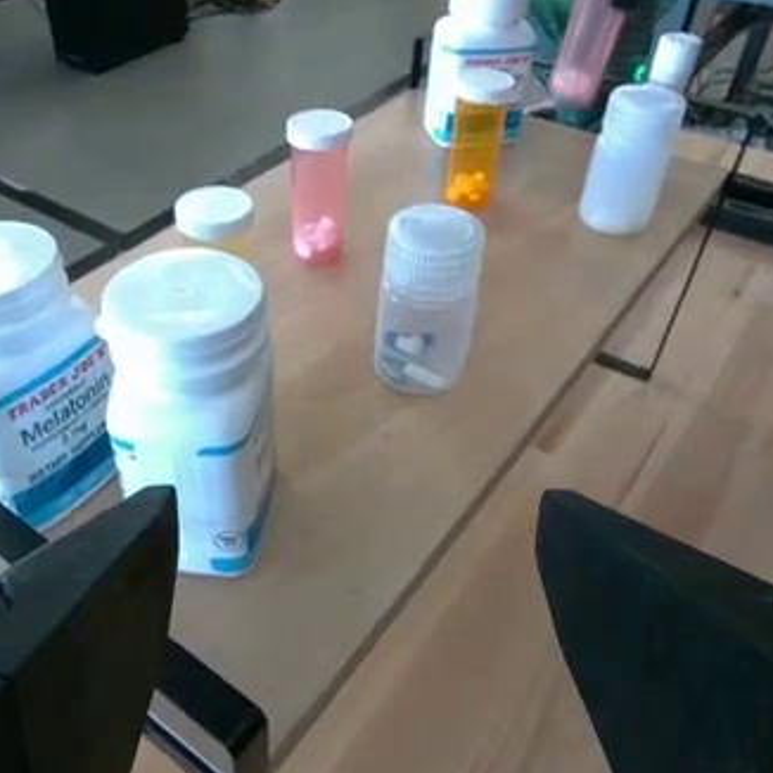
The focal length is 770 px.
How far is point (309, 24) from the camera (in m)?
3.795
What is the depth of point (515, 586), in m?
0.393
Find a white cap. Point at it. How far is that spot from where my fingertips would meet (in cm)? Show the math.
Where the fingertips would meet: at (374, 527), depth ≈ 11.0 cm
White cap: at (212, 209), depth ≈ 25.9 cm
Forward = object depth − fingertip depth = 25.9 − 11.0 = 14.9 cm
Right of the fingertips ≈ -4.1 cm
Down from the fingertips ≈ -8.1 cm
Total distance = √(forward² + right² + down²) = √(14.9² + (-4.1)² + (-8.1)²) = 17.4 cm
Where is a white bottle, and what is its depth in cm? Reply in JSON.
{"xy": [5, 359], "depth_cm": 19.4}
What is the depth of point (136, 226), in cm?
231.8
